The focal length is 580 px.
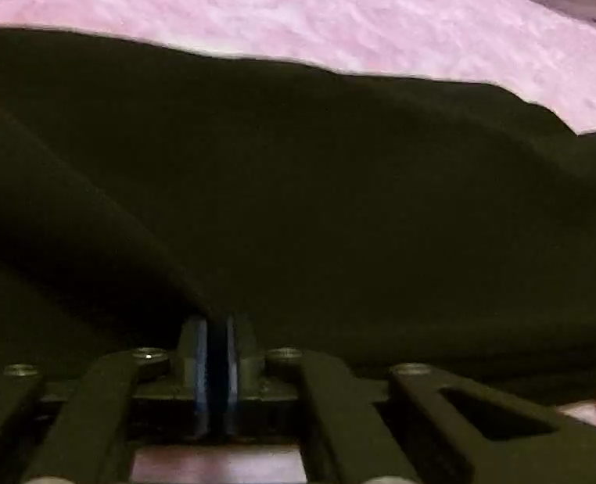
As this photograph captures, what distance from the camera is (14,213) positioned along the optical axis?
16.1 centimetres

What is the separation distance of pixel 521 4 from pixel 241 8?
2.116 feet

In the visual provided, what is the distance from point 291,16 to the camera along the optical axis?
0.471 m

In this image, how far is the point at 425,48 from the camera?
1.744ft

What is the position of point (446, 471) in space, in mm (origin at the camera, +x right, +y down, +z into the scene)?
(21, 32, 74)

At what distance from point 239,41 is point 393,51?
165 mm

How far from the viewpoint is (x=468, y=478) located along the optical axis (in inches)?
2.65

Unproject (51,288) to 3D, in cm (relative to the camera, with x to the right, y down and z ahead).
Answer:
(-7.5, 1.5, 16.7)

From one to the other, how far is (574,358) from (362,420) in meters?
0.177

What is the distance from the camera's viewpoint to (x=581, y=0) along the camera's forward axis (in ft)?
3.314

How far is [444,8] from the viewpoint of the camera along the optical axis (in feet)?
2.192

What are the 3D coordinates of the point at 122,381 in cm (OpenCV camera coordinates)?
(-2.8, 2.3, 8.9)

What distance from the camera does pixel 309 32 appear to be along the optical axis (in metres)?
0.457

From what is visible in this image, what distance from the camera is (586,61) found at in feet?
2.518

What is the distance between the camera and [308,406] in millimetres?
89
